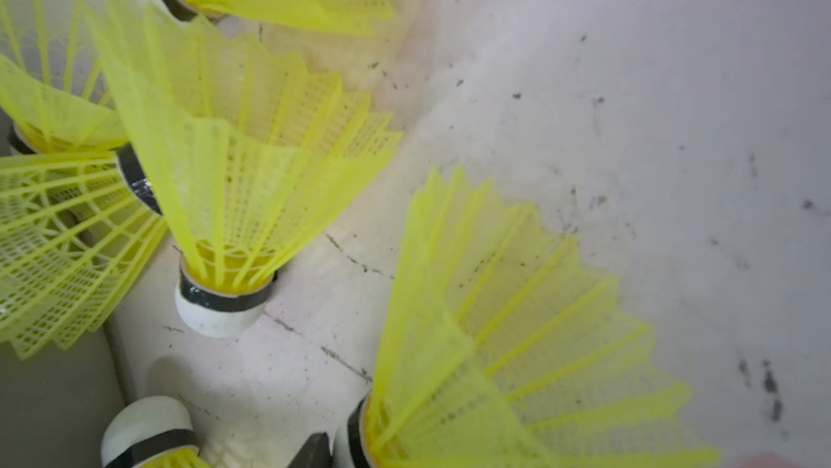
what in-plane offset gets the end effector aligned with the yellow-green shuttlecock at pixel <34, 234> in the wrist cam view
Answer in cm. No need to be exact. Just the number. Positive means right and up. [-10, 5]
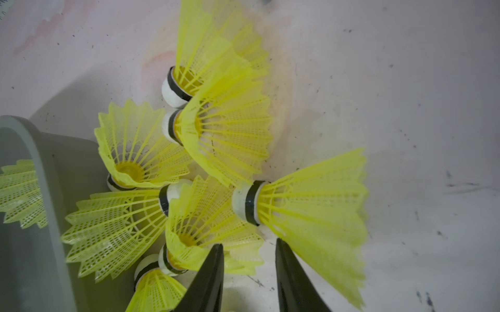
what in-plane offset gets the end effector aligned with the yellow-green shuttlecock at pixel <158, 294> in the wrist cam view
Answer in cm. No need to be exact. Just the number. Positive means right and up. [-6, -5]
